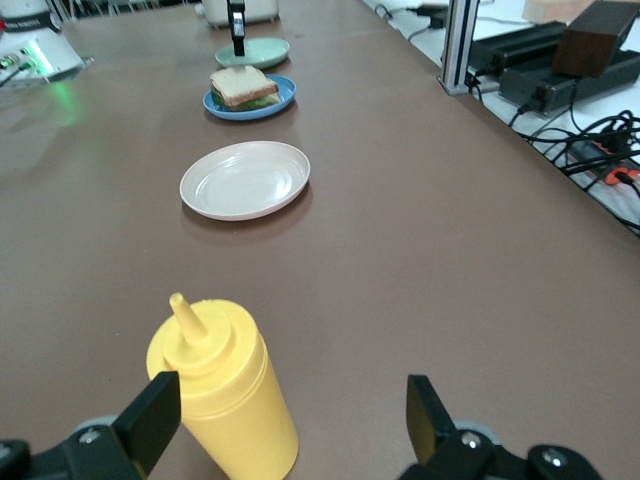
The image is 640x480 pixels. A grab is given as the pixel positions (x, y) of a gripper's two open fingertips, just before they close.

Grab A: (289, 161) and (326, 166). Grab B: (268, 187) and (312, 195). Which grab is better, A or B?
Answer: B

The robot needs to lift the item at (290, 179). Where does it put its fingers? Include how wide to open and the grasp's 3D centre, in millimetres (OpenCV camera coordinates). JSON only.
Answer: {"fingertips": [[270, 188], [310, 194]], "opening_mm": 66, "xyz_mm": [-48, -74, 576]}

